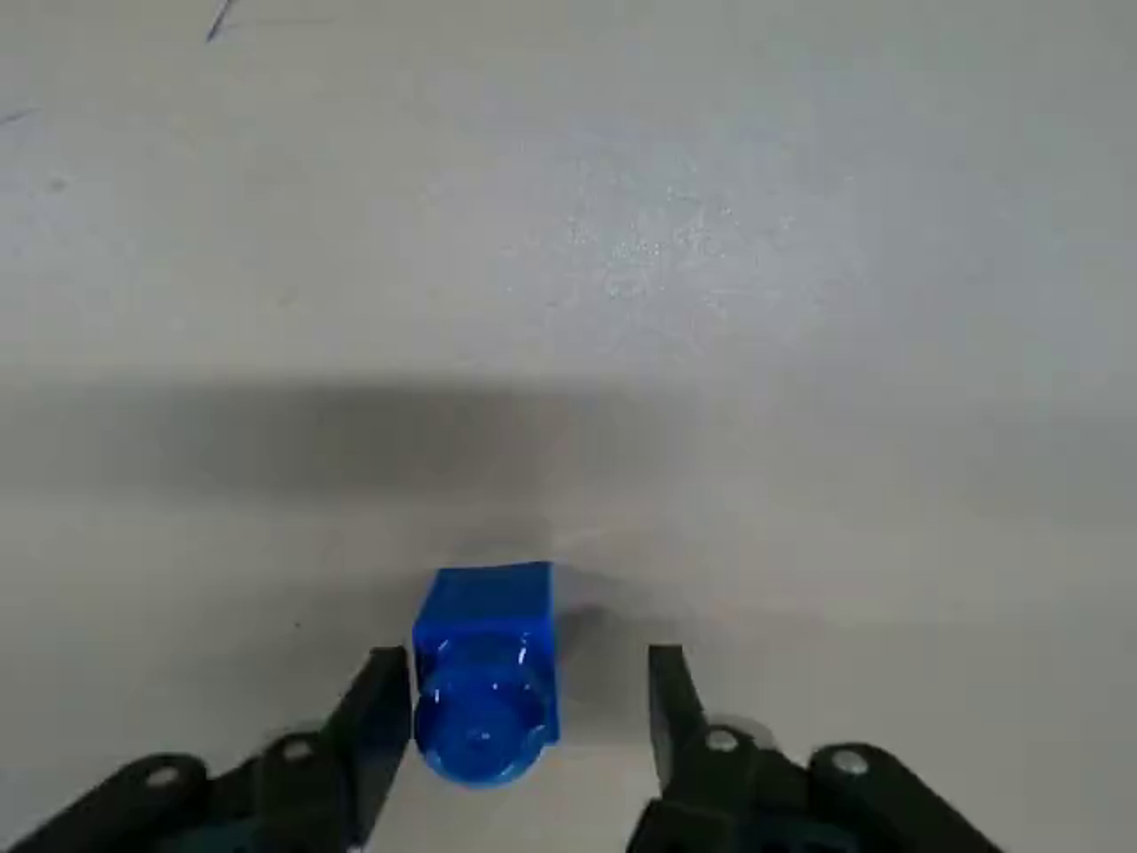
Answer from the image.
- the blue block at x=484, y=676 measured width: 29 mm
